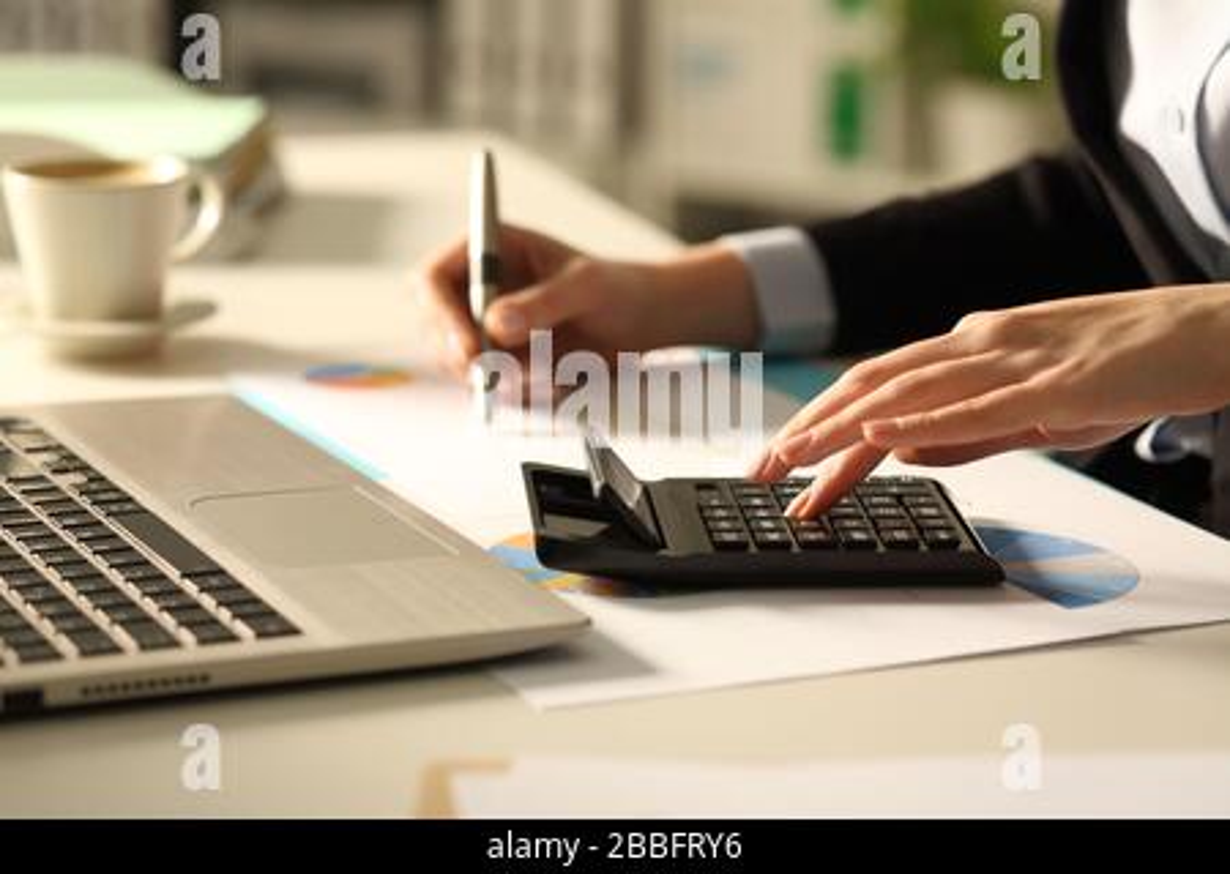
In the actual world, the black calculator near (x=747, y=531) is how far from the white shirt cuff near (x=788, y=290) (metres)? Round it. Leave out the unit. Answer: 0.4
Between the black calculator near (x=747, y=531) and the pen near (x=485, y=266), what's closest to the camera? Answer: black calculator
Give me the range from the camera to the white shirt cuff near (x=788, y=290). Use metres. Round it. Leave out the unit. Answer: 1.5
